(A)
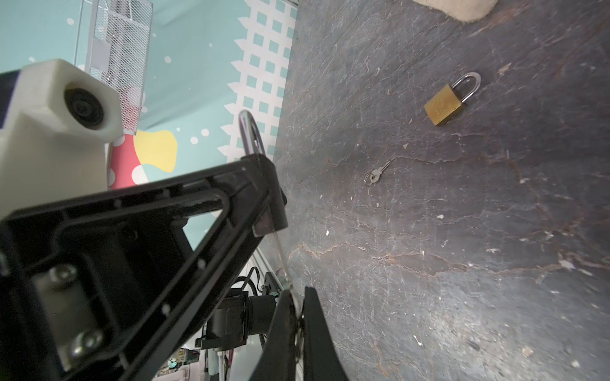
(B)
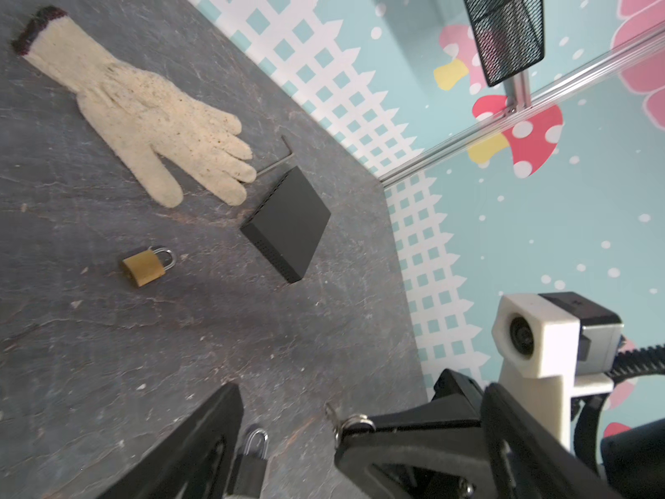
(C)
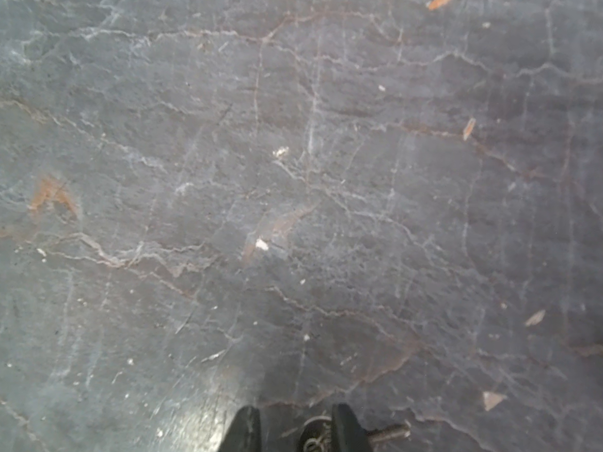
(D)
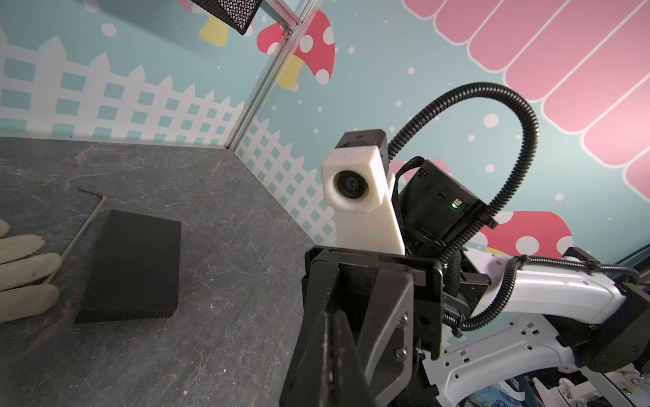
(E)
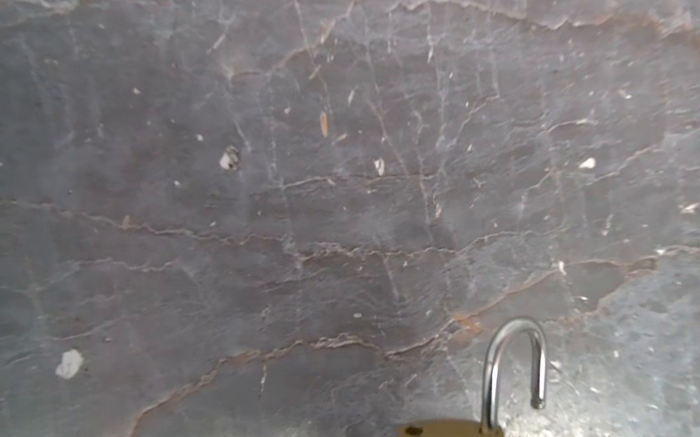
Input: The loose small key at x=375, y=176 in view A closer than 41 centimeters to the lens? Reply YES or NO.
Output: YES.
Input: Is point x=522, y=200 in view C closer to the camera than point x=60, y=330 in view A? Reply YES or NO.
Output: NO.
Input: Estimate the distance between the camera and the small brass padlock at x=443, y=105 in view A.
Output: 18.2 centimeters.
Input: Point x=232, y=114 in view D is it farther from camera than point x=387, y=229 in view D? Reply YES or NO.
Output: YES.
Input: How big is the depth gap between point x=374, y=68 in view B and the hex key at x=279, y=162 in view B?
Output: 11.5 centimeters.
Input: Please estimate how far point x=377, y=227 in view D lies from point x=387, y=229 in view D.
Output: 0.7 centimeters.
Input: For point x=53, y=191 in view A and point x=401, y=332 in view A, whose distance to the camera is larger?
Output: Point x=401, y=332 in view A.
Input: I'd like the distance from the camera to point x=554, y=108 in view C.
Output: 10.3 centimeters.
